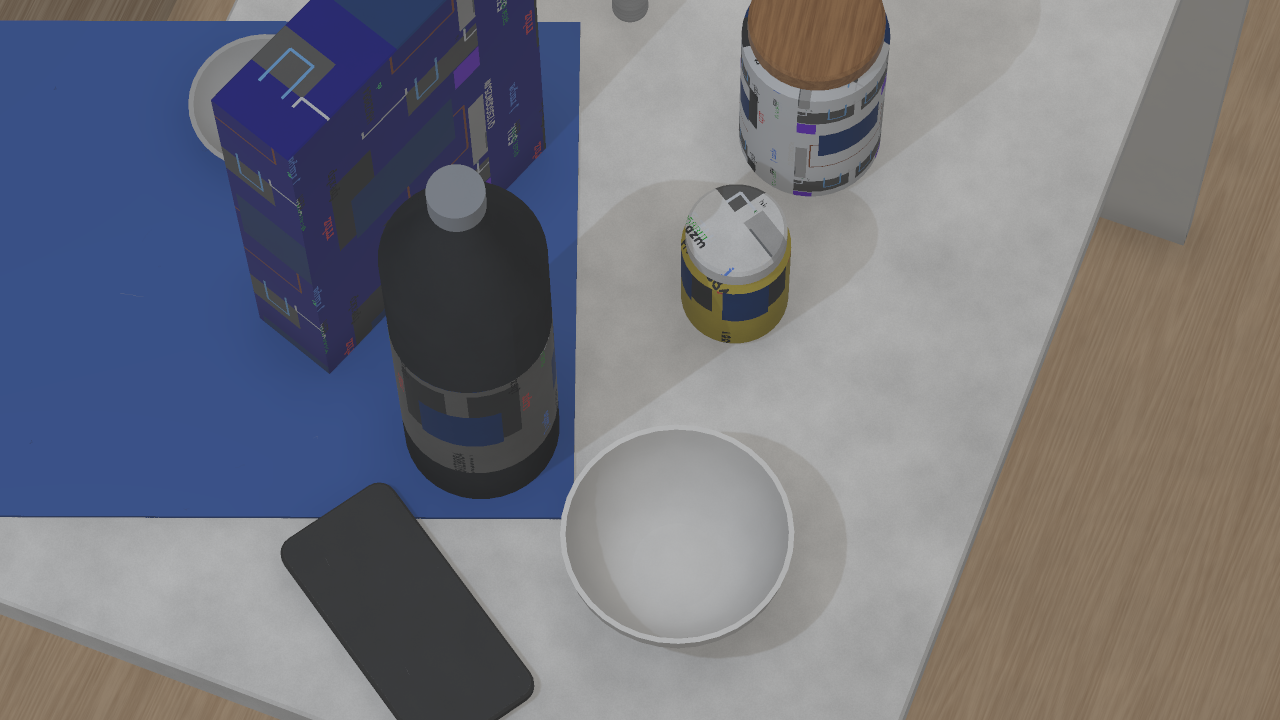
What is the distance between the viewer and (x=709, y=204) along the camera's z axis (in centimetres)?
237.7

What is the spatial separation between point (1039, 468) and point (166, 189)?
1115mm

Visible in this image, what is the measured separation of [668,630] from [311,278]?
27.8 cm

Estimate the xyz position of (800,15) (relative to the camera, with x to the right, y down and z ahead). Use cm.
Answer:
(8.8, -19.0, 236.3)

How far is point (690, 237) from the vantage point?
2.370 m

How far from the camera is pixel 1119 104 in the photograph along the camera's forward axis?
2.505 metres

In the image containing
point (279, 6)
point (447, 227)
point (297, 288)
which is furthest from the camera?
point (279, 6)

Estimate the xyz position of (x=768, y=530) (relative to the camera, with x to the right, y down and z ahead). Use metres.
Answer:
(0.071, 0.094, 2.375)

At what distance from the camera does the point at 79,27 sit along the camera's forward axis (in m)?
2.528

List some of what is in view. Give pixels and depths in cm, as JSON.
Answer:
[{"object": "bottle", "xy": [471, 334], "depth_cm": 219.6}, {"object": "jar", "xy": [812, 91], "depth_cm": 236.2}]

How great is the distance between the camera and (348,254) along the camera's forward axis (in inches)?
92.13

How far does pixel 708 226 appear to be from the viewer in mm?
2372

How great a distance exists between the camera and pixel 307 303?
92.89 inches

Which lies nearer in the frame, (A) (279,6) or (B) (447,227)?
(B) (447,227)

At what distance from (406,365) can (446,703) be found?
8.03 inches

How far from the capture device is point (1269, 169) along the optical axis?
3514mm

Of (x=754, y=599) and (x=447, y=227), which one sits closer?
(x=447, y=227)

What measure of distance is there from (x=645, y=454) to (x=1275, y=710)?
1.090m
